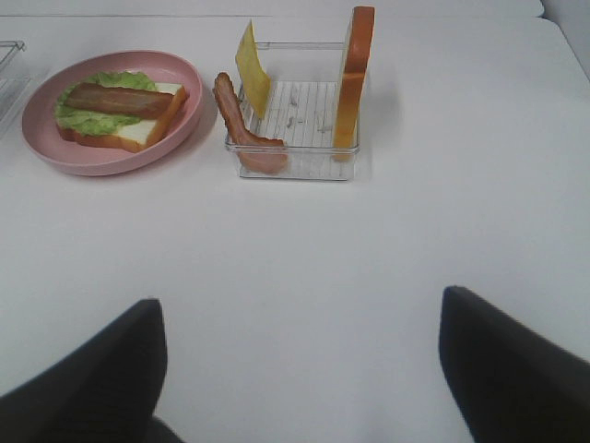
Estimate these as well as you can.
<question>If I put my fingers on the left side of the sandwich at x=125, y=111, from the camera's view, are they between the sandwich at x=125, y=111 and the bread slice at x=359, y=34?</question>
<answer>no</answer>
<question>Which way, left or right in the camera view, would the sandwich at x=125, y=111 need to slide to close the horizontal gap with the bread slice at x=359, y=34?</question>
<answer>right</answer>
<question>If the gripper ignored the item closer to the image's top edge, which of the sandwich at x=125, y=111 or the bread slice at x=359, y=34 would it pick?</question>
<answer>the sandwich</answer>
